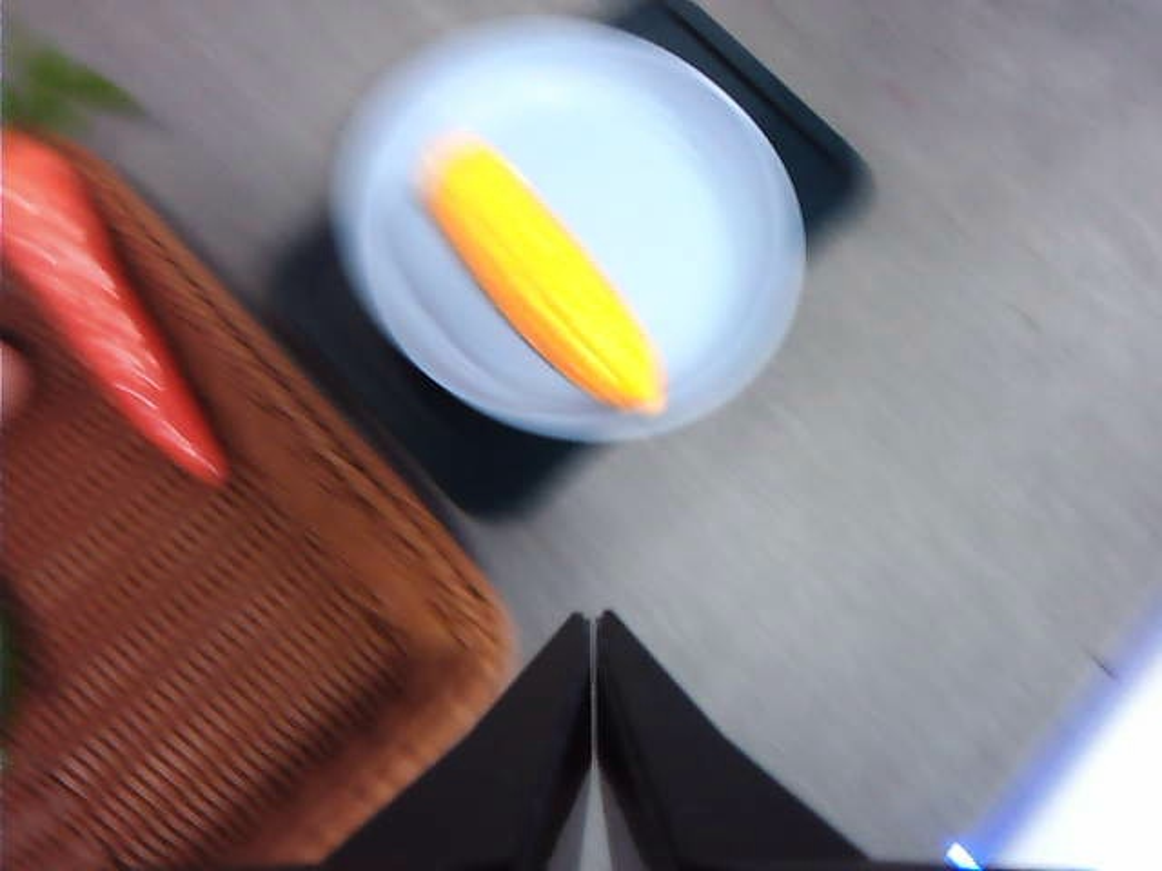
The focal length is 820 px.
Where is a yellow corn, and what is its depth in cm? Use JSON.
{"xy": [521, 254], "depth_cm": 35.8}
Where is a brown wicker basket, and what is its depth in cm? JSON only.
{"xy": [251, 654], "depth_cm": 33.3}
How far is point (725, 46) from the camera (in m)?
0.445
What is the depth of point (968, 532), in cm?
38.1
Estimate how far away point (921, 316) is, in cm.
41.2
